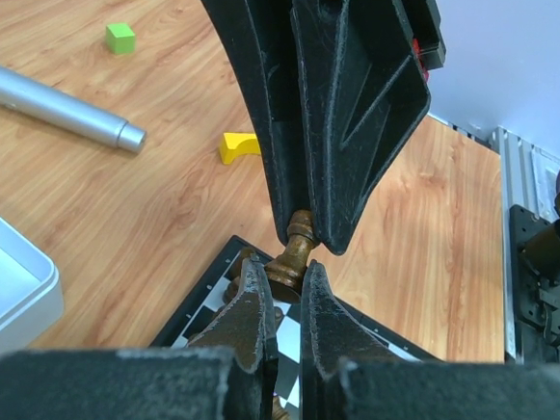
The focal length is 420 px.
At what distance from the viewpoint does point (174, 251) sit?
380mm

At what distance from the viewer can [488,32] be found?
655 millimetres

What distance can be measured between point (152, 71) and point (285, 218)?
0.437 m

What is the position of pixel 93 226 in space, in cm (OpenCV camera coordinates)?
(-16.2, 1.5, 36.9)

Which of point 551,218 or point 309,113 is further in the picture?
point 551,218

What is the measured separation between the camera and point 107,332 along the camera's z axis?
1.046ft

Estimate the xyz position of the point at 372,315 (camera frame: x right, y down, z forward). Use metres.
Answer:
(0.091, 0.104, 0.405)

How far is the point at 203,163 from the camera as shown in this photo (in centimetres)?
45.7

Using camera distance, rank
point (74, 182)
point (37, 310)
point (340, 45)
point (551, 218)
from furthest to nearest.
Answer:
point (551, 218) → point (74, 182) → point (37, 310) → point (340, 45)

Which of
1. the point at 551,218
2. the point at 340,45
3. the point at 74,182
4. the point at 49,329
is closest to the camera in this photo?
the point at 340,45

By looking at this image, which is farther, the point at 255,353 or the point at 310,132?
the point at 310,132

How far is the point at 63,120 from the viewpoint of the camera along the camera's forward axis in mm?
406

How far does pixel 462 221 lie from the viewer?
0.542 m

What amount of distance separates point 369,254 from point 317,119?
0.337 meters

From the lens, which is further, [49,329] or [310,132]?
[49,329]

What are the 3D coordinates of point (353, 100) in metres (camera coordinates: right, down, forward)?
(0.026, -0.039, 0.147)

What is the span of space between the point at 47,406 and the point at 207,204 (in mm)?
397

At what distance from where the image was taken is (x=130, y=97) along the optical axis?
48.2 cm

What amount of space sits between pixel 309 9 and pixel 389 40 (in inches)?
1.35

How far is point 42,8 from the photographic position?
526 millimetres

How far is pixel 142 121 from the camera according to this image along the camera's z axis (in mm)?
465

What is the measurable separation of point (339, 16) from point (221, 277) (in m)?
0.269

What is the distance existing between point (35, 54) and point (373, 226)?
426 millimetres
